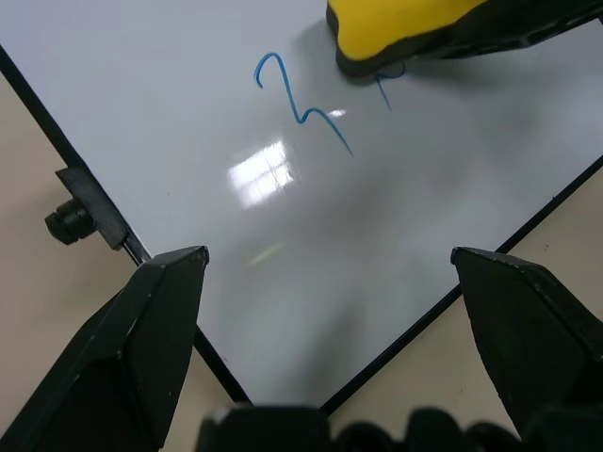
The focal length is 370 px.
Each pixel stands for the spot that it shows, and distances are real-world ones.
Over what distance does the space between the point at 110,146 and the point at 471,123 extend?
161mm

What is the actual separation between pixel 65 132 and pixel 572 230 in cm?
22.9

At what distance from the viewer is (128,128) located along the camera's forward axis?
0.14 m

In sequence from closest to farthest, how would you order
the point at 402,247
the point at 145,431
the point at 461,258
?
the point at 145,431 → the point at 461,258 → the point at 402,247

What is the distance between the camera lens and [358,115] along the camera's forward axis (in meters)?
0.17

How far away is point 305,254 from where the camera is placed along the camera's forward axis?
151 mm

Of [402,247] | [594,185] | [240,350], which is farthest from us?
[594,185]

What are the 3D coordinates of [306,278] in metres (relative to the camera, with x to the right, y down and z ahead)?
(0.002, 0.020, 0.150)

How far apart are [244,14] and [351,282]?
0.12 metres

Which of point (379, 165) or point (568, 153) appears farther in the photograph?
point (568, 153)

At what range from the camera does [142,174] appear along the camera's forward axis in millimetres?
138

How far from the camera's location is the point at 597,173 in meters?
0.20

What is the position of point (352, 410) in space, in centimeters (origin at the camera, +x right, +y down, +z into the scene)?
(2.1, 7.3, 14.9)

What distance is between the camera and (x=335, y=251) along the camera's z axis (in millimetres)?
154

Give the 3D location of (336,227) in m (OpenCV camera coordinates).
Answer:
(0.015, -0.001, 0.156)

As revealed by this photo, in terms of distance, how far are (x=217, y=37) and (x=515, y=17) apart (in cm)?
11.1

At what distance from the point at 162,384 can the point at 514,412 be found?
7.2 centimetres

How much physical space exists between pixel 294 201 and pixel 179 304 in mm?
78

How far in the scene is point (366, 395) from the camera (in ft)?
0.49

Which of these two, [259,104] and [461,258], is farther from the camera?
[259,104]

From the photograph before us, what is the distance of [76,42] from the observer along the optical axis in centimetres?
13.7

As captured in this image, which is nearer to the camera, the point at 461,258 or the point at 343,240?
the point at 461,258

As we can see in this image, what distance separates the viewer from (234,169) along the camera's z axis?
0.15m
